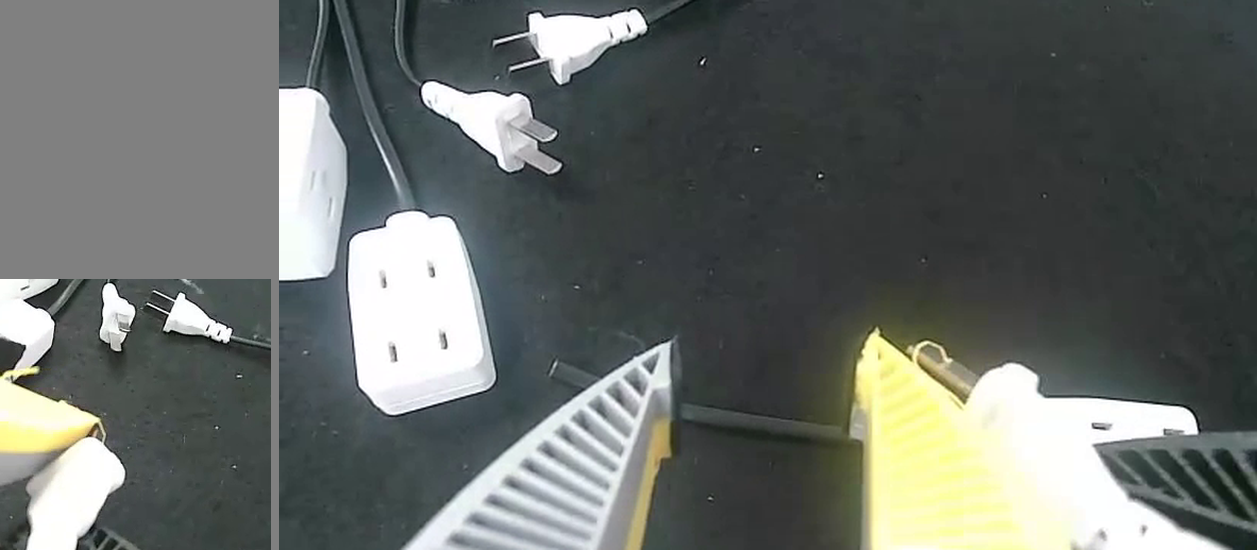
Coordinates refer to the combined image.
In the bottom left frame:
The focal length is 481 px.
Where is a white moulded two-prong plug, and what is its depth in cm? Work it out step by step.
Pixel: (73, 496)
Opposite edges: (30, 499), (88, 530)
Size in the image = √((88 - 30)² + (530 - 499)²) = 66 px
True size ≈ 1.6 cm
Distance from the camera = focal length × true size / size in the image = 481 × 1.6 / 66 = 11.7 cm
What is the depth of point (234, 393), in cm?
27.2
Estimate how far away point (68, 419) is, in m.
0.12
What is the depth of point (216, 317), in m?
0.30
